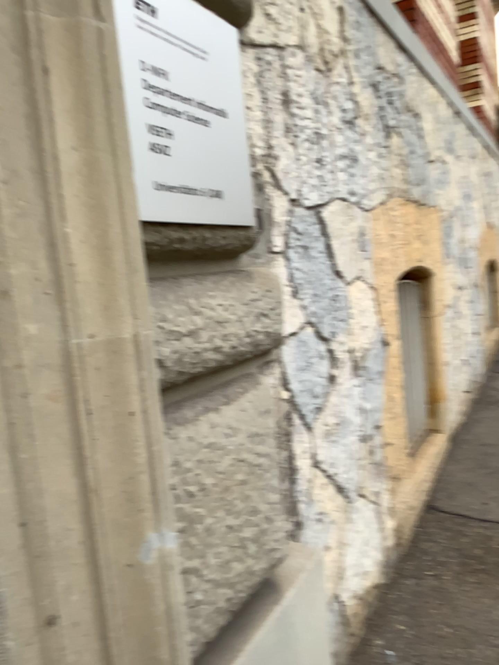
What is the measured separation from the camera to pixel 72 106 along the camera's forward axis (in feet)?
2.27

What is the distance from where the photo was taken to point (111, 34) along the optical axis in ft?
2.34

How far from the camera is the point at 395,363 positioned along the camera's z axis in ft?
8.07

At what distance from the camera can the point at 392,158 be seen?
8.34 ft

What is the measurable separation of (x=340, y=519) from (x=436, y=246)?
204 centimetres

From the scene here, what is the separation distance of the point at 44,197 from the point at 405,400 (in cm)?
223

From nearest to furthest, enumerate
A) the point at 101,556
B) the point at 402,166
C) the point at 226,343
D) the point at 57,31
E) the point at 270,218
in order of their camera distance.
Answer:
the point at 57,31
the point at 101,556
the point at 226,343
the point at 270,218
the point at 402,166

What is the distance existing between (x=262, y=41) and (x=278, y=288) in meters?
0.67

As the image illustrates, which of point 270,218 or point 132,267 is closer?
point 132,267

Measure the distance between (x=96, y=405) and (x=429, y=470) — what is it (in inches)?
105

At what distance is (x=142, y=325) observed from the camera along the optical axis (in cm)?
76

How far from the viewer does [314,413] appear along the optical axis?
168cm

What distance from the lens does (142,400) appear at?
76 cm

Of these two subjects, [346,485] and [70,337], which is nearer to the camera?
[70,337]

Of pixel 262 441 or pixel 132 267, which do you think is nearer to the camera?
pixel 132 267

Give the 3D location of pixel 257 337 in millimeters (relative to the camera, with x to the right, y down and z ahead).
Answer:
(20, 27, 1204)

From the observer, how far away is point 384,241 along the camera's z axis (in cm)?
241

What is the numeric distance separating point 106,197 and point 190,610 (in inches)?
28.1

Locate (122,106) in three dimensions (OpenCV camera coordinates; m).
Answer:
(-0.17, -0.29, 0.74)

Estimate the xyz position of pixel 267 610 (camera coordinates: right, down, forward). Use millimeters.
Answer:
(43, 628, 1207)

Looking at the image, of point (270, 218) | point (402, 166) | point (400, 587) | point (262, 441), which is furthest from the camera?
point (402, 166)

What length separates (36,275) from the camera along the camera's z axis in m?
0.67

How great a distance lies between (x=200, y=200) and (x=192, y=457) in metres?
0.47
